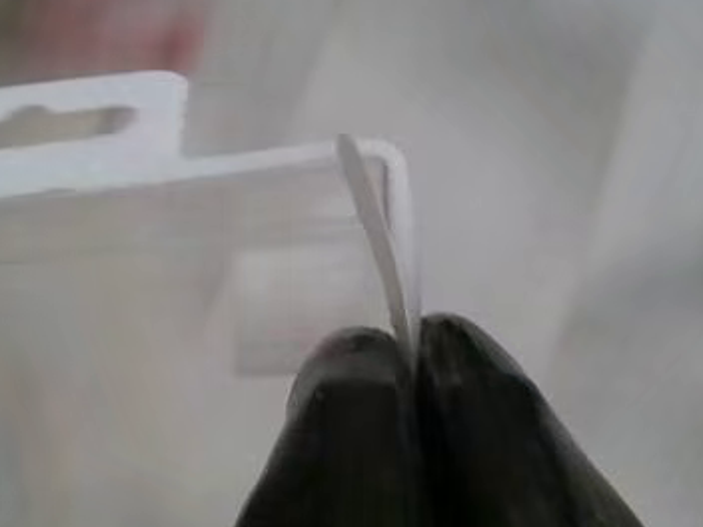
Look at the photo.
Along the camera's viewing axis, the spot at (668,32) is 93.3 centimetres out.
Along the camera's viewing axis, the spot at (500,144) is 87.2 centimetres out.
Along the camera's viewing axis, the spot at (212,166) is 13.1 centimetres out.
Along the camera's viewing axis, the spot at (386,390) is 7.4 centimetres out.
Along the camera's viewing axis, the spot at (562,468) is 6.6 centimetres out.
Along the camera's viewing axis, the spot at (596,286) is 82.0 centimetres out.
